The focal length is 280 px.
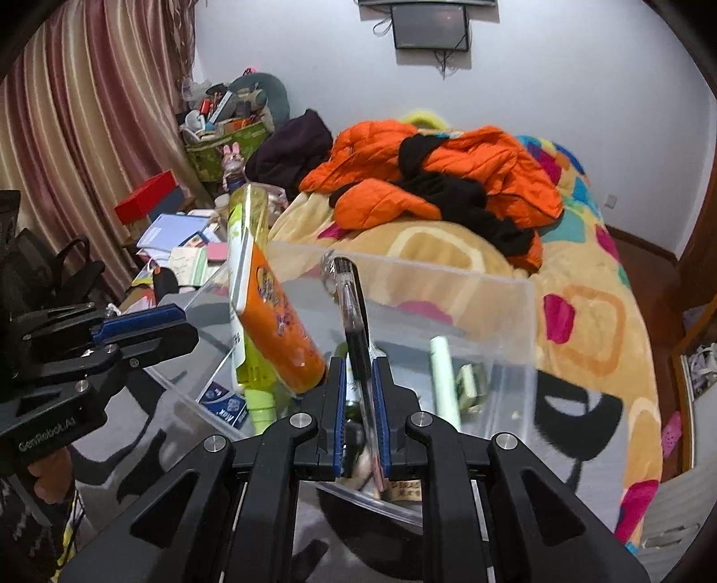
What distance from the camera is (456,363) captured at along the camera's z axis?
216mm

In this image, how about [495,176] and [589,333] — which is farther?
[495,176]

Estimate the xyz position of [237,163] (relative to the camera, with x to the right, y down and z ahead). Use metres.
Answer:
(-0.498, -0.582, 1.022)

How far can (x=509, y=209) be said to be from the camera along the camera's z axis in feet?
1.700

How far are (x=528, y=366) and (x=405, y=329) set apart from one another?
0.131m

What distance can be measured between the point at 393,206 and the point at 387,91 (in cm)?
134.3

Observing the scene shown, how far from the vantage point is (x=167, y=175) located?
91.2cm

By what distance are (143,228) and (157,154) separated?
0.861 metres

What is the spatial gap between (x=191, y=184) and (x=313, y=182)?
1.429 metres

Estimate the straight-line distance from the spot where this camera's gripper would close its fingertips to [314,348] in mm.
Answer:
55

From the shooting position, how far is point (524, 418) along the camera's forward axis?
0.106 meters

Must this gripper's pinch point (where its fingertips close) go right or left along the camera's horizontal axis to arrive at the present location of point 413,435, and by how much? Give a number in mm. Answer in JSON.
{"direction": "right", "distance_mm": 18}

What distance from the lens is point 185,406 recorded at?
21.2cm

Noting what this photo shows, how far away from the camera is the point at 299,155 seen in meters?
0.882

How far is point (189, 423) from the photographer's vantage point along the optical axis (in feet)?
0.659

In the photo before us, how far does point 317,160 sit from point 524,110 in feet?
4.019

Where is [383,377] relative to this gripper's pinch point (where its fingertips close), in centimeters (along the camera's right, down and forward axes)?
(1.1, -0.5, -2.3)

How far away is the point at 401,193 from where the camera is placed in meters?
0.459

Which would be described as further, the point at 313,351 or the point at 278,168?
the point at 278,168

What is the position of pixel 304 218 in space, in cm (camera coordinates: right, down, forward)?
(-12.3, -20.2, 68.0)

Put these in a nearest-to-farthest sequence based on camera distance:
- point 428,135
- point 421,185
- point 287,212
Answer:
point 421,185
point 428,135
point 287,212

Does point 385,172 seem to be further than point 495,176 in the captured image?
Yes

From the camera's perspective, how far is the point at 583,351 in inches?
13.35

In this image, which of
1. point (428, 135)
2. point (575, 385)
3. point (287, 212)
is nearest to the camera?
point (575, 385)

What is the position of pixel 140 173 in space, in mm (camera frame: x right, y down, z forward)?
(-1331, -777, 1222)

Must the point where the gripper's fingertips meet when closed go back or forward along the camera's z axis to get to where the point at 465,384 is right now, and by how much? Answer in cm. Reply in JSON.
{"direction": "forward", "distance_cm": 3.7}

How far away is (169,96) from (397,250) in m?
2.066
